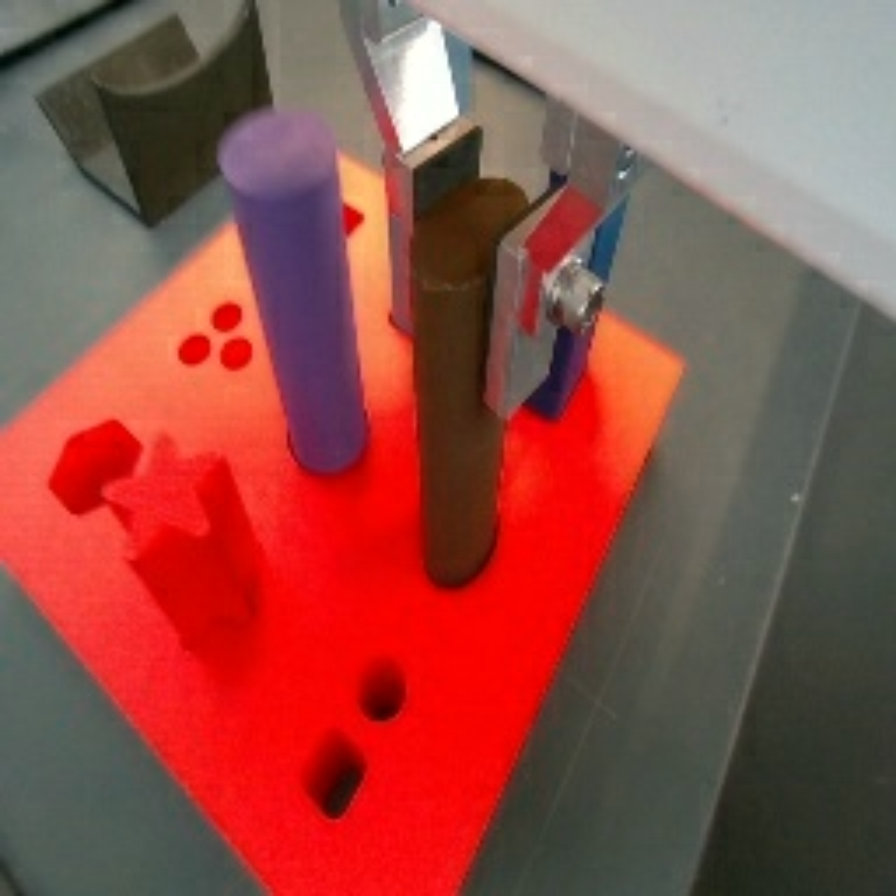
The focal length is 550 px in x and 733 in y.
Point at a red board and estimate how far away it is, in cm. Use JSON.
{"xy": [351, 666], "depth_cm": 19.0}
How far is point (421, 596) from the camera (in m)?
0.202
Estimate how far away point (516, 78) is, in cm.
46.8
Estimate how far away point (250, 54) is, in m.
0.385
